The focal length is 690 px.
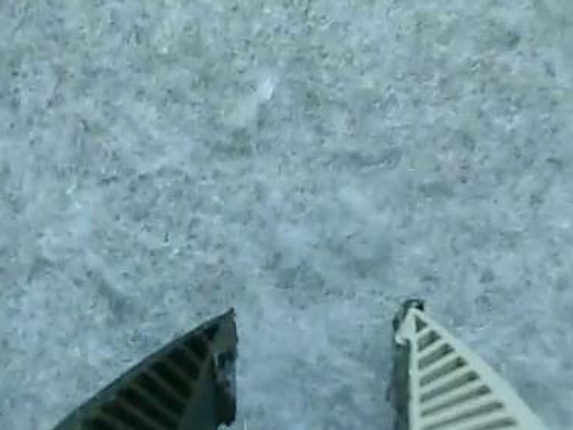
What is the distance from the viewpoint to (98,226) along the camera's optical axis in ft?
0.467

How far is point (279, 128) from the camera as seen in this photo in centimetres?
14.2

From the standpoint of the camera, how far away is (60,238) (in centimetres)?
14.3

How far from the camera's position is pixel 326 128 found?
14.1 cm

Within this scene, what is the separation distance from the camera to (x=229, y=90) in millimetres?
144

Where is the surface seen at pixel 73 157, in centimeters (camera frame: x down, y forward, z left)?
(-1.2, 14.5, 4.5)

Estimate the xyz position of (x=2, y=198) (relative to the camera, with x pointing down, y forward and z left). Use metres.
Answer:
(-0.003, 0.145, 0.061)

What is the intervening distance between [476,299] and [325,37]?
6.1 cm

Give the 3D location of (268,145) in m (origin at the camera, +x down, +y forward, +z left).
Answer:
(-0.014, 0.142, 0.004)

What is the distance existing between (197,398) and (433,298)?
0.169 feet

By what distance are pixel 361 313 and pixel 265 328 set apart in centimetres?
1.9

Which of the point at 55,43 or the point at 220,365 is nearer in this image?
the point at 220,365

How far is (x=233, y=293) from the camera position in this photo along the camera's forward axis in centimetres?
13.7

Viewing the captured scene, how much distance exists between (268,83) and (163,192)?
0.032 m

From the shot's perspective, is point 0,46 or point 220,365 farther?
point 0,46

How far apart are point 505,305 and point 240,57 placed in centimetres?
7.3

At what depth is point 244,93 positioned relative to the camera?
144mm

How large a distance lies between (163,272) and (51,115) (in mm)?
43

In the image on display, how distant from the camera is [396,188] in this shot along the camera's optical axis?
0.451ft

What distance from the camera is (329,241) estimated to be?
13.7 centimetres
